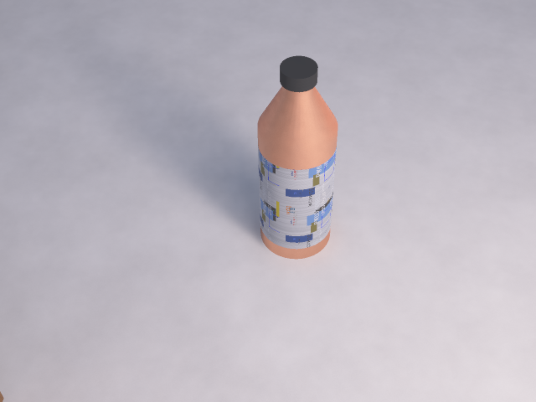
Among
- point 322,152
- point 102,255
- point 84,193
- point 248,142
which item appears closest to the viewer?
point 322,152

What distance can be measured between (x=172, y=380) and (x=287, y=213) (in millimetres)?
173

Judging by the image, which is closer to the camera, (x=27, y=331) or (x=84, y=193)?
(x=27, y=331)

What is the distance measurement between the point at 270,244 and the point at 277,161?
11.5 cm

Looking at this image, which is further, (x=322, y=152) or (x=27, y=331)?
(x=27, y=331)

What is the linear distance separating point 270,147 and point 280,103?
0.038 meters

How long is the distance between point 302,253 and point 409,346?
0.131m

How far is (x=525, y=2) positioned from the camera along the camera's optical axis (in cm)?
99.5

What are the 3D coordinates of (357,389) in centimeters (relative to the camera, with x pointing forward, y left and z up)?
(60.4, -7.3, -15.3)

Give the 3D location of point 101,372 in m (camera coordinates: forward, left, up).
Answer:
(0.618, 0.139, -0.143)

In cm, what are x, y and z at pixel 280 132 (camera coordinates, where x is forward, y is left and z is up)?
(59.7, -1.0, 5.5)

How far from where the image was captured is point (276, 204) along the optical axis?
65.1 centimetres

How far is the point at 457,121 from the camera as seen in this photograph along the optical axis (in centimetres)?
83.1

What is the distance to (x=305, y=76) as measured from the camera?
570mm

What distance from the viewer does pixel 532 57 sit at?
2.989ft

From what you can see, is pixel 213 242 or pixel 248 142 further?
pixel 248 142

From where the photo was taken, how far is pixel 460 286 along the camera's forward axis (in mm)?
674

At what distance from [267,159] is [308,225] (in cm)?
8.2

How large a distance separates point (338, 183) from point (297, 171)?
0.523 ft

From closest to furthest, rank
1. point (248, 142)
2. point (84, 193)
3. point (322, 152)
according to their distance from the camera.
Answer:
point (322, 152) → point (84, 193) → point (248, 142)

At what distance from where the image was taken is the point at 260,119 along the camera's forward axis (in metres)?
0.619

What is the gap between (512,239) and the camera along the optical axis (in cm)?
71.1

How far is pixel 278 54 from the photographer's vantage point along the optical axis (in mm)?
922
